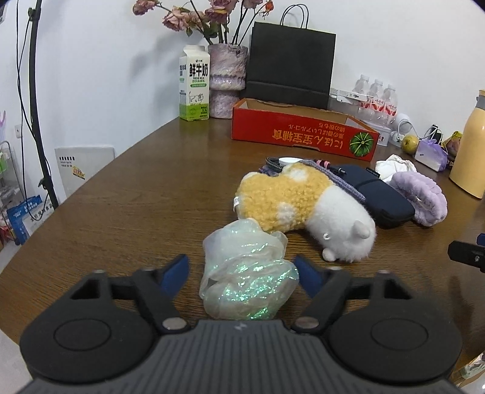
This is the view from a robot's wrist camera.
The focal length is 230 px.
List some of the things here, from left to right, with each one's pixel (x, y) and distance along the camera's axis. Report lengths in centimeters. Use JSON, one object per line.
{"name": "milk carton", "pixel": [194, 65], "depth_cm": 54.5}
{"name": "marbled flower vase", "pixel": [228, 62], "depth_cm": 56.8}
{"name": "red cardboard box", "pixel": [253, 120], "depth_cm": 44.3}
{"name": "black paper bag", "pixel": [287, 65], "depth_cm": 57.3}
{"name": "yellow white plush toy", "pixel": [302, 196], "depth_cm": 19.5}
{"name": "plastic water bottle", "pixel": [361, 86], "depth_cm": 64.6}
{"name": "plastic water bottle", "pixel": [379, 117], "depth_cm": 66.7}
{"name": "plastic water bottle", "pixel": [391, 97], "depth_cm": 63.6}
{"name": "yellow round fruit", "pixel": [409, 144], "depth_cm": 58.4}
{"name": "purple fluffy scrunchie", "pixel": [429, 202], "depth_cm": 22.2}

